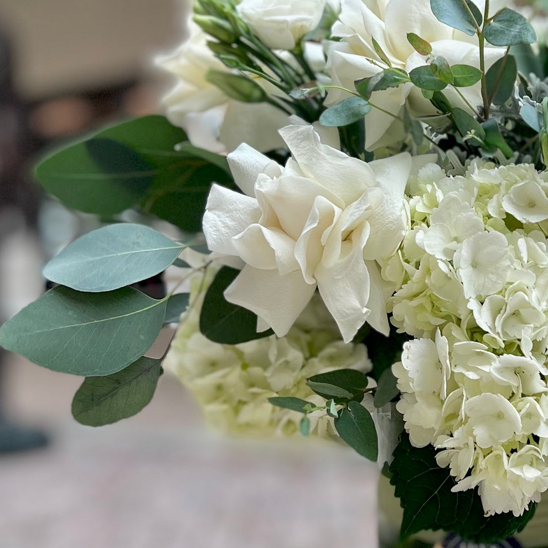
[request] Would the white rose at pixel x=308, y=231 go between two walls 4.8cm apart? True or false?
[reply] False.
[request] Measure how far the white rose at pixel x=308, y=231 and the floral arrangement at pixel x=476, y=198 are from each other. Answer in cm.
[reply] Approximately 8.6cm.
